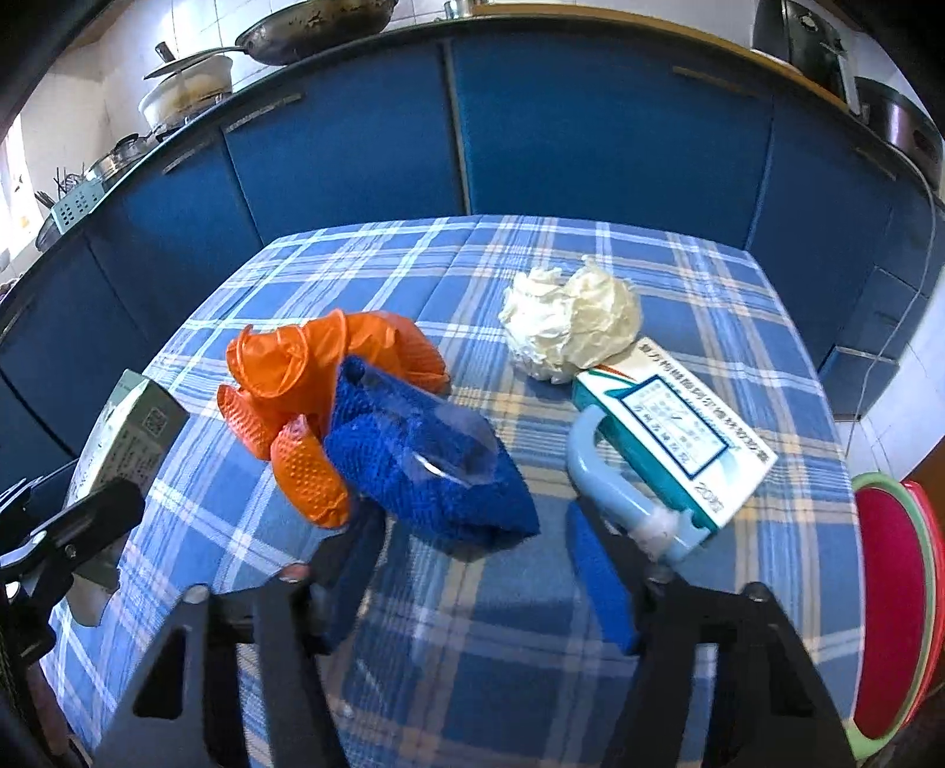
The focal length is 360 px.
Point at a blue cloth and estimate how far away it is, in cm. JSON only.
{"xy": [391, 436], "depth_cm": 10.4}
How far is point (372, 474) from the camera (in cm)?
10.4
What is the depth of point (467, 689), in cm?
9.6
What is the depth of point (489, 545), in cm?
12.9
